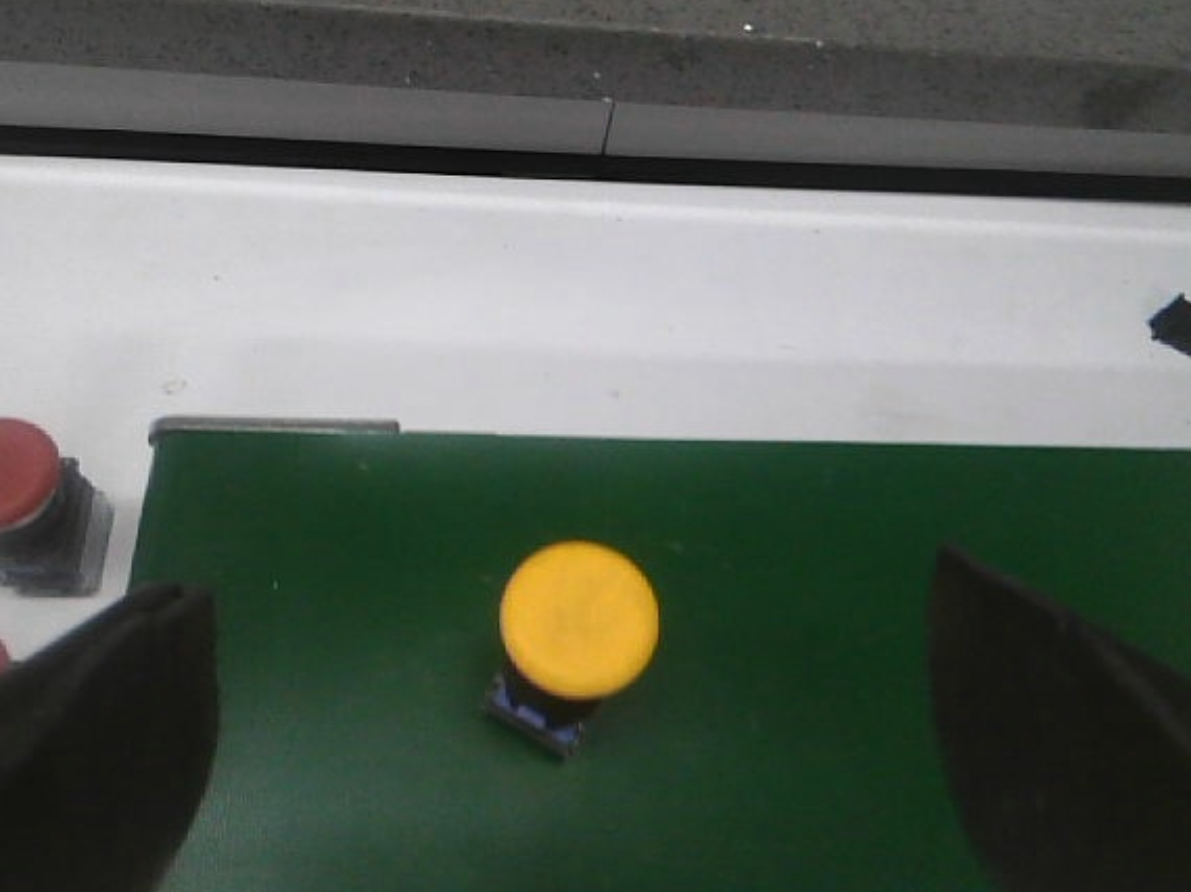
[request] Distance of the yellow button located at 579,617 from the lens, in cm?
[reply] Its depth is about 25.2 cm.
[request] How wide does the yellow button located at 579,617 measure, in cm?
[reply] 3.8 cm or so.
